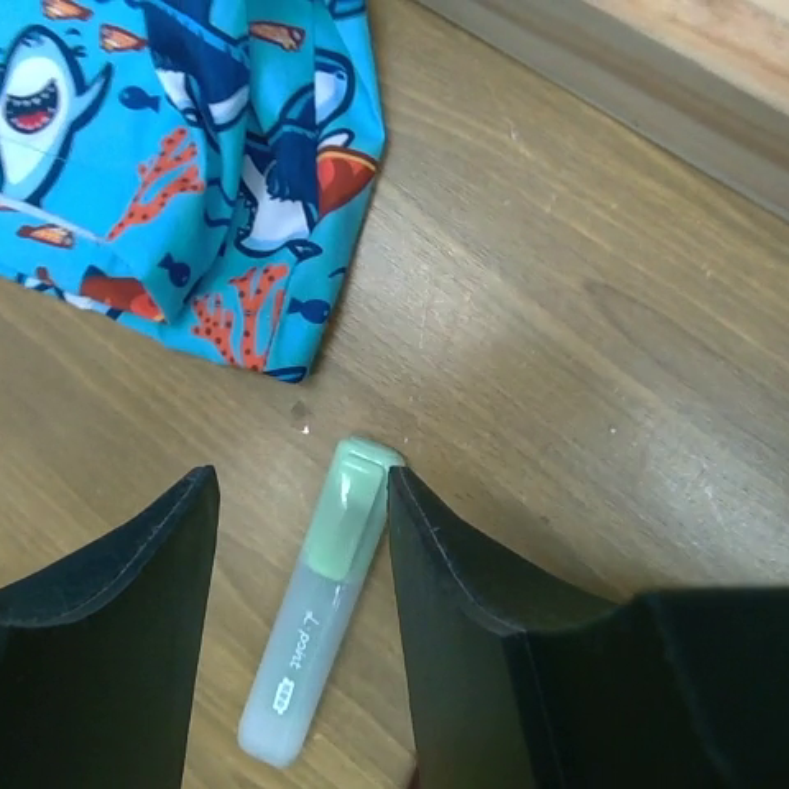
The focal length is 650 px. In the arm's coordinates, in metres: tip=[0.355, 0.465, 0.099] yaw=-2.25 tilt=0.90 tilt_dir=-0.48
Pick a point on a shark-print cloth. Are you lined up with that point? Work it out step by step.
Shark-print cloth: at (160, 163)
Where the gripper would land if lowered straight down: (353, 460)
Error right in the image ~ -0.061 m
Error up in the image ~ 0.098 m
Image right, in the arm's axes = (cos(yaw), sin(yaw)) = (cos(-2.25), sin(-2.25)) = (-0.628, -0.778)
Image up, in the arm's axes = (-sin(yaw), cos(yaw)) = (0.778, -0.628)
Move = error right * image right + error up * image up = -0.061 * (-0.628, -0.778) + 0.098 * (0.778, -0.628) = (0.115, -0.014) m
Goal = tip + move = (0.355, 0.465) + (0.115, -0.014) = (0.470, 0.451) m
Distance to move = sqrt(0.115**2 + (-0.014)**2) = 0.116 m
Lined up (within 0.02 m)? 0.116 >= 0.02, so no
